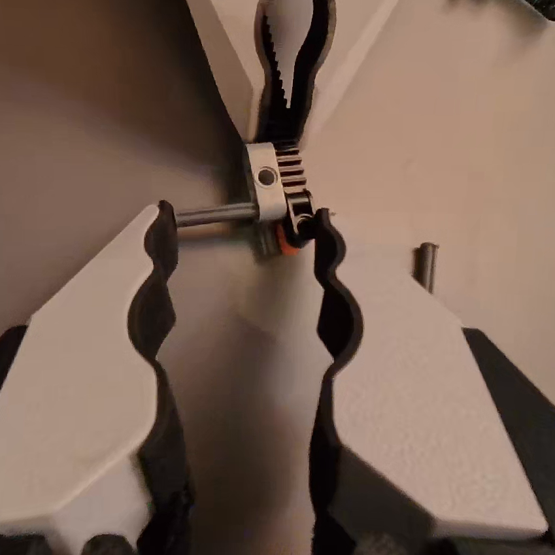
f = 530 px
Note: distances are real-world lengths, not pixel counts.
Distance of point (231, 508) relative to point (518, 424)? Roughly is fine.
Around 9 cm, point to point.
Is point (87, 253) further back in the scene than point (554, 29)? (Y/N)
N
Now find how far point (363, 125) is from point (18, 0). Roughly is fine.
About 12 cm.
which one closer to camera, point (116, 372) or point (363, 125)?
The nearer one is point (116, 372).
Report the point-to-point distance between point (87, 253) and point (554, 29). Roughly is fine.
I'd say 20 cm.
